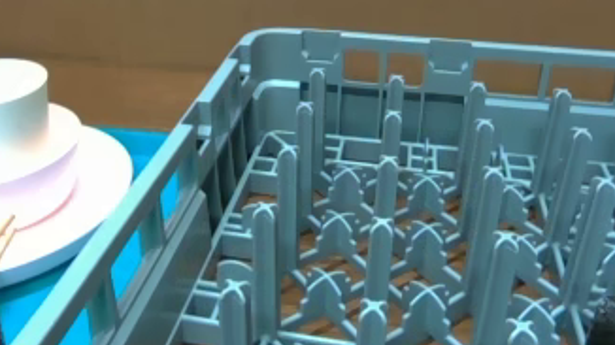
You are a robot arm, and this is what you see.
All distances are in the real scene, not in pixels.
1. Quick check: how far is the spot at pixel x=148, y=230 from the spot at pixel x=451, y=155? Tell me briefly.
About 24.8 centimeters apart.
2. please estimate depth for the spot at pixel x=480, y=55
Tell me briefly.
Approximately 41.4 centimeters.
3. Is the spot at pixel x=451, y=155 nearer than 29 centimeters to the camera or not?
nope
